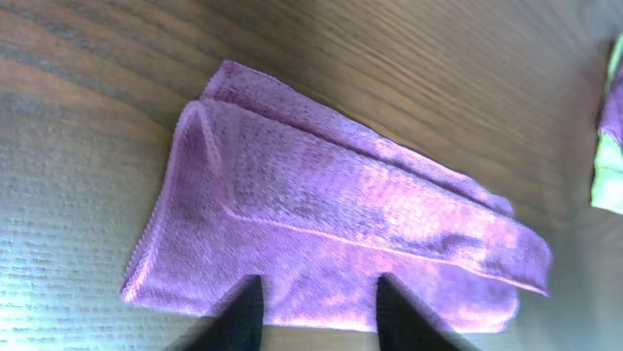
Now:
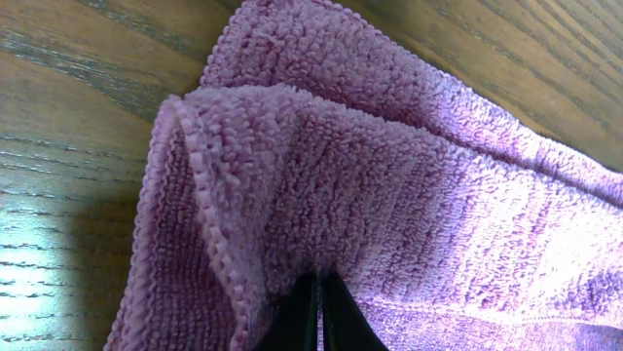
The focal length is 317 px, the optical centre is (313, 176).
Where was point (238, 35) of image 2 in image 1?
[215, 87]
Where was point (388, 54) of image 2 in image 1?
[291, 97]
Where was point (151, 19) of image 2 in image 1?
[169, 81]
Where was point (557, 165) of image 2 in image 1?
[411, 164]
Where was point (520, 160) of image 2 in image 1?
[379, 157]
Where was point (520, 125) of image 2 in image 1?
[379, 137]
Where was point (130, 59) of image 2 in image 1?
[159, 99]
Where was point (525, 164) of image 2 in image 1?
[384, 160]
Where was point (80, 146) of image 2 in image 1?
[134, 140]
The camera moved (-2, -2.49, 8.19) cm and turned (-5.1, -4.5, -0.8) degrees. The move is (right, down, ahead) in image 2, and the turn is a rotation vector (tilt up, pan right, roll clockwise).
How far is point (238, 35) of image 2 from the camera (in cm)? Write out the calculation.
In image 1: (215, 87)
Lens distortion: small
With the camera's turn undone = (215, 87) rotated by (5.1, 4.5, 0.8) degrees = (241, 57)
Parallax in y = 57 − 35 = 22 px
Pixels from centre = 57 − 176 = -119 px
Depth = (focal length × move down − pixels from centre × move ahead) ÷ parallax = (317 × (-2.49) − (-119) × 8.19) ÷ 22 = (-789.33 − (-974.61)) ÷ 22 = 185.28 ÷ 22 = 8.4 cm
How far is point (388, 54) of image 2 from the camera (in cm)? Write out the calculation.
In image 1: (291, 97)
Lens distortion: small
With the camera's turn undone = (291, 97) rotated by (5.1, 4.5, 0.8) degrees = (317, 66)
Parallax in x = 317 − 388 = -71 px
Pixels from centre = 317 − 313 = 4 px
Depth = (focal length × move right − pixels from centre × move ahead) ÷ parallax = (317 × (-2) − 4 × 8.19) ÷ (-71) = (-634 − 32.76) ÷ (-71) = -666.76 ÷ (-71) = 9.4 cm
